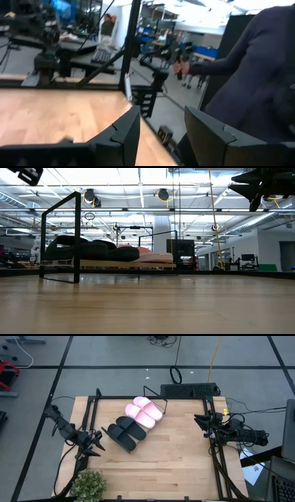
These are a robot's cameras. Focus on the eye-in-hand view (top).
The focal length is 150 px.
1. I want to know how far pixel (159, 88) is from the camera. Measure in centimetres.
Close to 95.8 cm.
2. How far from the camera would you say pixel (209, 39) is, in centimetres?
Approximately 466.0 cm.
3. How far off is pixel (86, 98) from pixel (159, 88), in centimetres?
The distance is about 45.3 cm.
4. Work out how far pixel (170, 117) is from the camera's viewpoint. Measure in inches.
Somewhere near 99.9 in.
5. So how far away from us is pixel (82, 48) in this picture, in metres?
Close to 1.130 m.
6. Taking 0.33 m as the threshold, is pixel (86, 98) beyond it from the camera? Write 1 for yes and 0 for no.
1
